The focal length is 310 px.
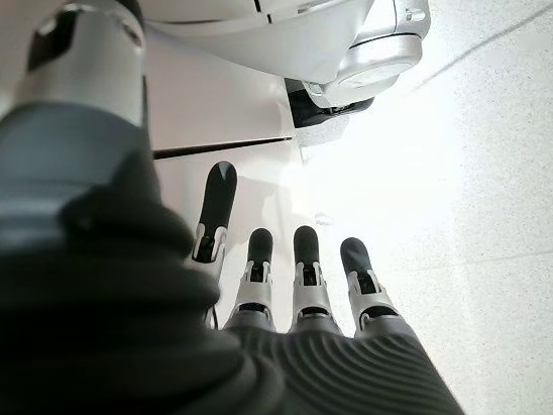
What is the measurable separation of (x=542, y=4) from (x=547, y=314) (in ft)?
1.758

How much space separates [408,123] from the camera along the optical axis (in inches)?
22.66

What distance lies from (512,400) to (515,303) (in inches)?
7.61

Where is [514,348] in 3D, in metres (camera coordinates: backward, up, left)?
(-0.640, -0.259, -0.443)

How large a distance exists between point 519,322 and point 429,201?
10.84 inches

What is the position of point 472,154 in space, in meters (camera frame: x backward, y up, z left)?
(-0.571, 0.096, -0.350)

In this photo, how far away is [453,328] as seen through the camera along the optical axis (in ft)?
2.134

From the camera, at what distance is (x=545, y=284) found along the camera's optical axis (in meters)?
0.605

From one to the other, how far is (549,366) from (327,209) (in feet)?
1.614

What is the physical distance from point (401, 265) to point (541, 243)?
0.237 m

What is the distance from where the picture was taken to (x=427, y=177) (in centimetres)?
59.3

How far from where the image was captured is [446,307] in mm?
644

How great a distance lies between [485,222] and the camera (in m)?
0.596

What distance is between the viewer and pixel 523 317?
62.5 cm

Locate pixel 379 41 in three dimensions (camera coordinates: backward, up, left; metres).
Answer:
(-0.325, 0.176, -0.110)

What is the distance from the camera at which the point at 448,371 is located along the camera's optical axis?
2.192 ft

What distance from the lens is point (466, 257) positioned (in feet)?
2.023

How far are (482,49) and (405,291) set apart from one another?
456 millimetres
